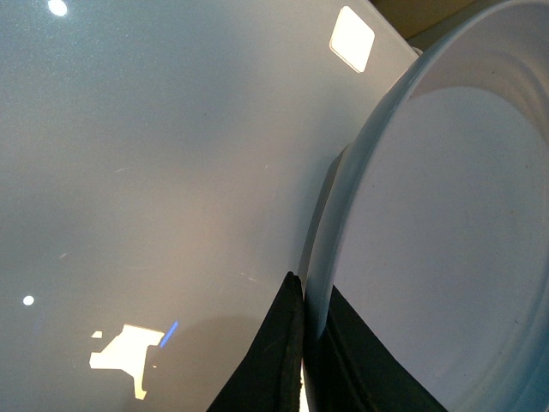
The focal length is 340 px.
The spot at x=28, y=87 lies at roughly 30.2 cm from the camera.
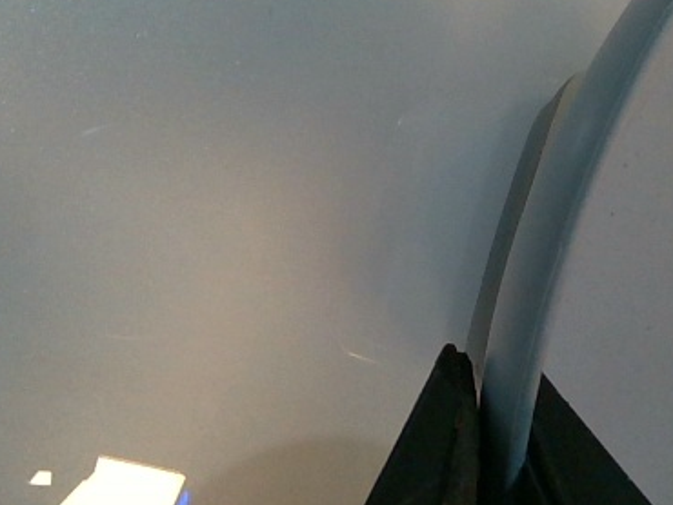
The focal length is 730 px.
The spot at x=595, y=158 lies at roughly 7.6 cm from the camera.
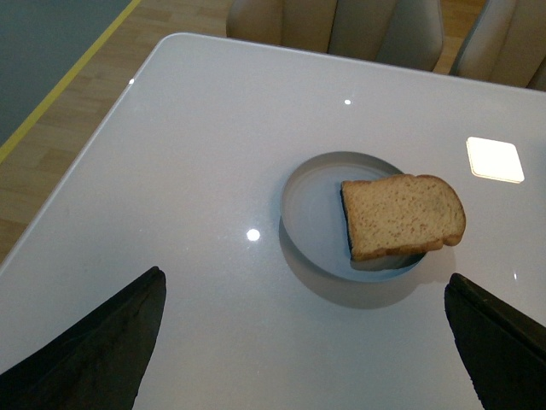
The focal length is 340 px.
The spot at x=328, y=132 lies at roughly 56.8 cm from the camera.
